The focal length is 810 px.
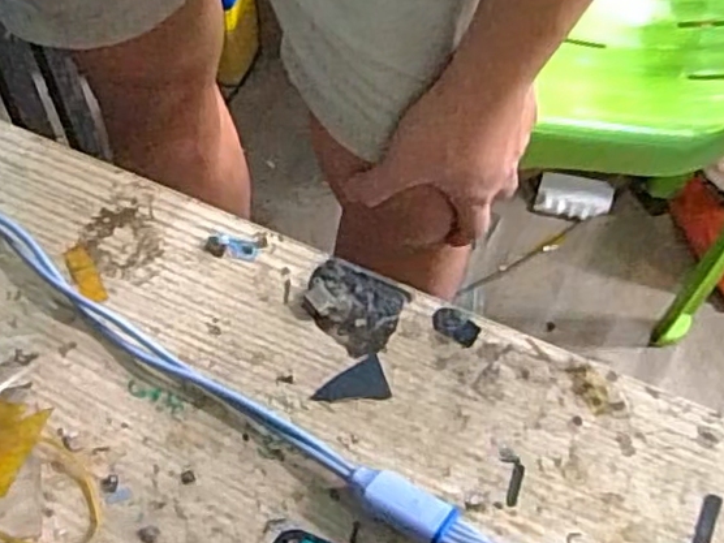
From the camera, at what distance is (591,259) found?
1.225 m

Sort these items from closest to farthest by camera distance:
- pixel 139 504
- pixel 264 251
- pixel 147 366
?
1. pixel 139 504
2. pixel 147 366
3. pixel 264 251

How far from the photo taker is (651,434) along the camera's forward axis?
266 mm

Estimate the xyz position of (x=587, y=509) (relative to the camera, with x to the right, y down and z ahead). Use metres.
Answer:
(0.068, 0.074, 0.251)

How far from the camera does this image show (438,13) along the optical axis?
20.68 inches

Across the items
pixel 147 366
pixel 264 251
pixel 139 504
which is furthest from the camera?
pixel 264 251

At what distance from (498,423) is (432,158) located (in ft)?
1.021

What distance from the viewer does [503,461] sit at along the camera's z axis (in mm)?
258

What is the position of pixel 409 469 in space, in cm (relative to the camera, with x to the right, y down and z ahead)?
(1.5, 6.3, 25.4)

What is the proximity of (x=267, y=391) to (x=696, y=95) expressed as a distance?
0.706 metres

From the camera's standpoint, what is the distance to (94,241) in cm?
29.6

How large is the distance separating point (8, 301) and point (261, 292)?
0.302 ft

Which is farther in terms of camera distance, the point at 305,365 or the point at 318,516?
the point at 305,365

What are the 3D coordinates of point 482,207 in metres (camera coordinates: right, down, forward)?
(0.081, -0.040, 0.604)

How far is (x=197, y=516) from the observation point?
242mm

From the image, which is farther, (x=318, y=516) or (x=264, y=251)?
(x=264, y=251)

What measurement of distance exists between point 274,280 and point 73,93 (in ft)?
2.528

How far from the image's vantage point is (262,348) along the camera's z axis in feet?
0.906

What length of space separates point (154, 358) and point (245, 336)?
0.033 meters

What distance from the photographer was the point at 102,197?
307mm

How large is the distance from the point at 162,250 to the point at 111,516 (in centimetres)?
10.1

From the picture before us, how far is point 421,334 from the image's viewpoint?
28.2 cm
